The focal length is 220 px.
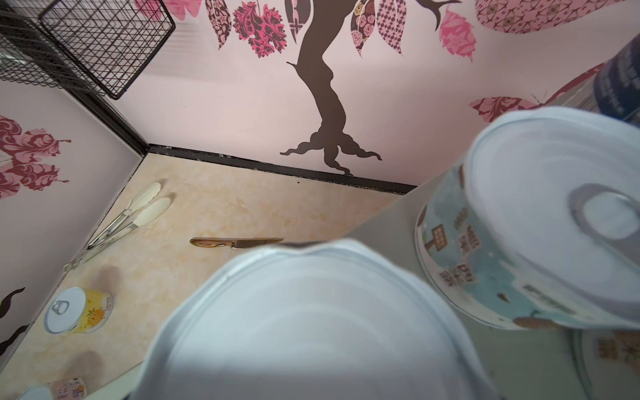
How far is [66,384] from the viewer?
0.39 metres

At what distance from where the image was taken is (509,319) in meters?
0.09

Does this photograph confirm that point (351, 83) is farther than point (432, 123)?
No

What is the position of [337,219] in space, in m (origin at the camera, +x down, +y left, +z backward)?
(0.065, -0.062, -0.514)

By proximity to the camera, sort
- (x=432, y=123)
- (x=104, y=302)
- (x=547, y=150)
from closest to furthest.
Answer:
(x=547, y=150), (x=432, y=123), (x=104, y=302)

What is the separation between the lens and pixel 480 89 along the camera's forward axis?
354 mm

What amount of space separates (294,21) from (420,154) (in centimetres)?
34.8

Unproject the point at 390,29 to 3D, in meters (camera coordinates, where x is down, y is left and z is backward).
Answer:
(-0.209, -0.112, -0.313)

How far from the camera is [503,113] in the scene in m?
0.38

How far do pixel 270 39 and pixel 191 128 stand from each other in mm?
353

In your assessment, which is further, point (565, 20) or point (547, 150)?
point (565, 20)

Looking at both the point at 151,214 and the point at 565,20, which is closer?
the point at 565,20

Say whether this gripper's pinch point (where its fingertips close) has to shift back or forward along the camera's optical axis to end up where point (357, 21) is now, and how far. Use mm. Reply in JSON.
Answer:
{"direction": "forward", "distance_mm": 220}

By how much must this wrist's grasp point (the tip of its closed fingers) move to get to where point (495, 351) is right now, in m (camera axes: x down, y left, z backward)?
(0.022, -0.089, -0.012)

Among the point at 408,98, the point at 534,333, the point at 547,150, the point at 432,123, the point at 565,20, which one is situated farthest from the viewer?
the point at 432,123

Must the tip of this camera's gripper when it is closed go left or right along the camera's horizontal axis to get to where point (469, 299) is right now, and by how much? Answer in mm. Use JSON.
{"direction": "right", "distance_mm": 73}

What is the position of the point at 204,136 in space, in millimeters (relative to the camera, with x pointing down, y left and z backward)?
(-135, 287, -609)

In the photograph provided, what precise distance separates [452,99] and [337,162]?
0.879 feet

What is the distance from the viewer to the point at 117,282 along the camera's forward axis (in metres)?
0.49

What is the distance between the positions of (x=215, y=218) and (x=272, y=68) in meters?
0.34

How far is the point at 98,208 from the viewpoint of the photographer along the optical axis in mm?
621

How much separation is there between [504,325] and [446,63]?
34.8cm

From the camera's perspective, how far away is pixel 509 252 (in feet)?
0.23

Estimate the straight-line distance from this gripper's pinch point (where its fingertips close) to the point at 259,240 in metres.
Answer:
0.43

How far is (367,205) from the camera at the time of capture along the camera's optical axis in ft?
1.72

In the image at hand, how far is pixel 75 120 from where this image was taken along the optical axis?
0.54 metres

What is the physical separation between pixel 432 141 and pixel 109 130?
2.693 feet
